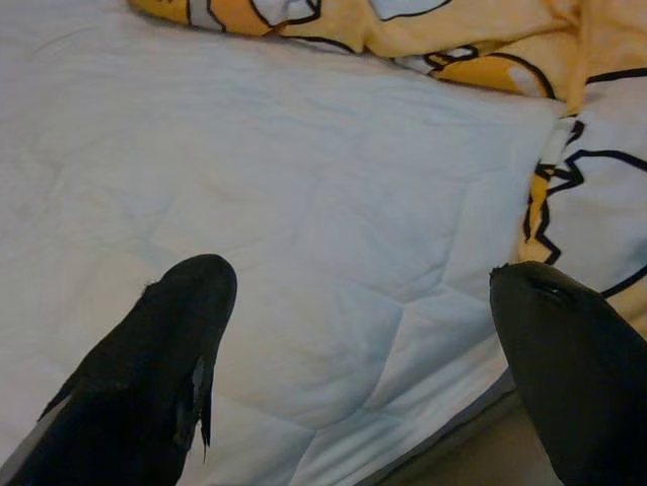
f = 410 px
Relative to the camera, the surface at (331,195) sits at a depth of 13.5 inches.
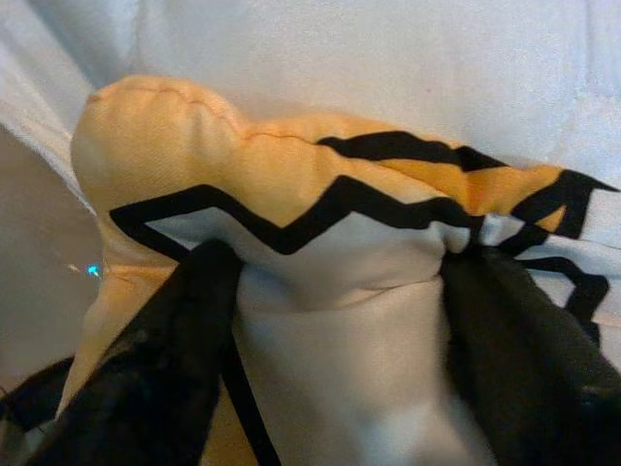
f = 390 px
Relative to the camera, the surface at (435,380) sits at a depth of 3.2 inches.
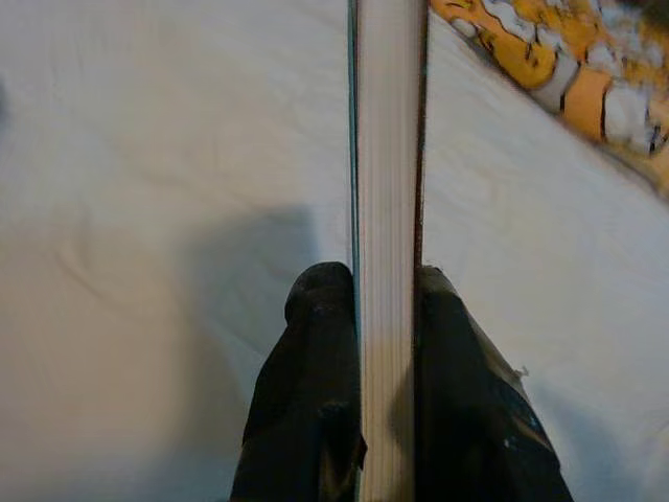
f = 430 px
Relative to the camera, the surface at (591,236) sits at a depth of 19.0 inches.
